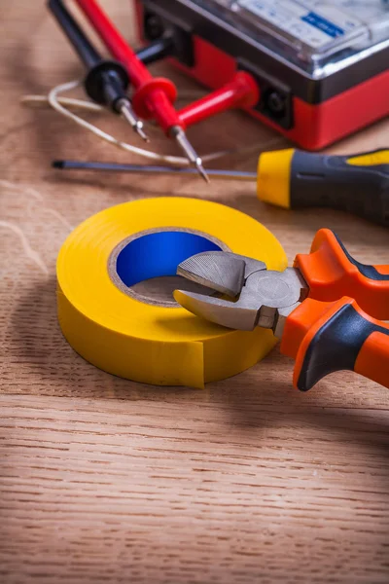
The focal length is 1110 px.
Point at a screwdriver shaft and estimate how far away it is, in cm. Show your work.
Position in the image: (150, 168)
Edges: (53, 163), (255, 176)
Size in pixels = √((255 - 53)² + (176 - 163)²) = 202 px
Actual size ≈ 7.1 cm
Depth = focal length × actual size / size in pixels = 1110 × 7.1 / 202 = 39.0 cm
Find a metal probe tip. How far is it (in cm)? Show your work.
Position in the image: (189, 151)
Edges: (173, 126), (208, 182)
Size in pixels = √((208 - 173)² + (182 - 126)²) = 66 px
Actual size ≈ 2.3 cm
Depth = focal length × actual size / size in pixels = 1110 × 2.3 / 66 = 38.7 cm
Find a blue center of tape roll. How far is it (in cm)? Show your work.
Position in the image: (159, 255)
Edges: (116, 269), (212, 241)
Size in pixels = √((212 - 116)² + (269 - 241)²) = 100 px
Actual size ≈ 3.2 cm
Depth = focal length × actual size / size in pixels = 1110 × 3.2 / 100 = 35.5 cm
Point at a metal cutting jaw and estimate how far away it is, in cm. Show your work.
Position in the image: (241, 291)
Edges: (177, 273), (301, 301)
Size in pixels = √((301 - 177)² + (301 - 273)²) = 127 px
Actual size ≈ 3.6 cm
Depth = focal length × actual size / size in pixels = 1110 × 3.6 / 127 = 31.5 cm
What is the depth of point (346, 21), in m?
0.395
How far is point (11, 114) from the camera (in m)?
0.425
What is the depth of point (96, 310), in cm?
31.7
